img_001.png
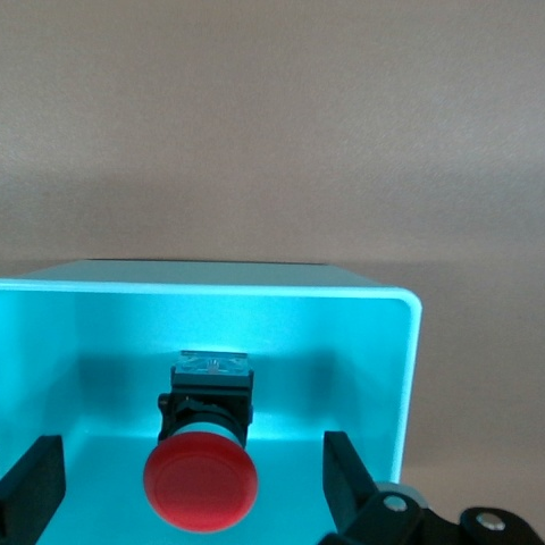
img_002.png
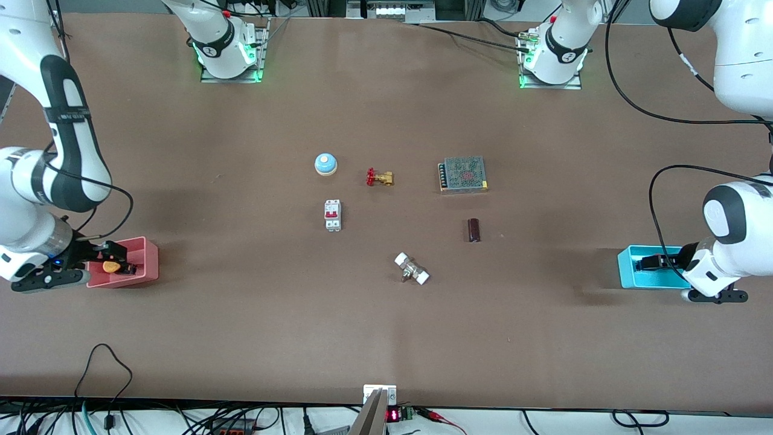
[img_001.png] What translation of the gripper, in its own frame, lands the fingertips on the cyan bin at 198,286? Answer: right: 0 cm, up: 6 cm, back: 2 cm
